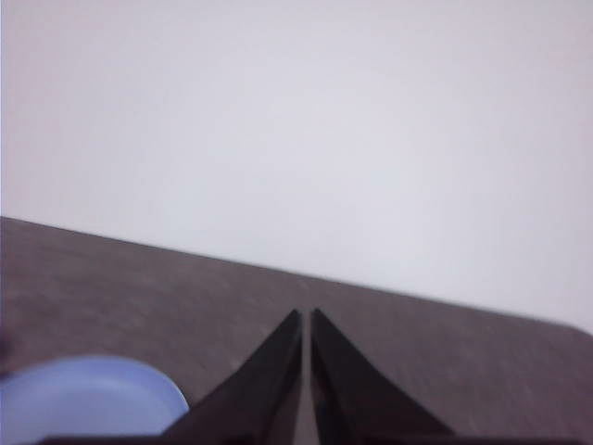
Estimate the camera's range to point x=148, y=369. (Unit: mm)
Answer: 431 mm from the camera.
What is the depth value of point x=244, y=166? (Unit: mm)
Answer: Somewhere near 722 mm.
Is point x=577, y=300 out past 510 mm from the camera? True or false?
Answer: true
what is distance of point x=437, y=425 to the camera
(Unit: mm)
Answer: Roughly 68 mm.
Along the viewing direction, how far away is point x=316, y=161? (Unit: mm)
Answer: 703 mm, roughly.
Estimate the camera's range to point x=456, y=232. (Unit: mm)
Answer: Its depth is about 707 mm.
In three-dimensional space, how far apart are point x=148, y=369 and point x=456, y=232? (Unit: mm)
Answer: Roughly 517 mm.
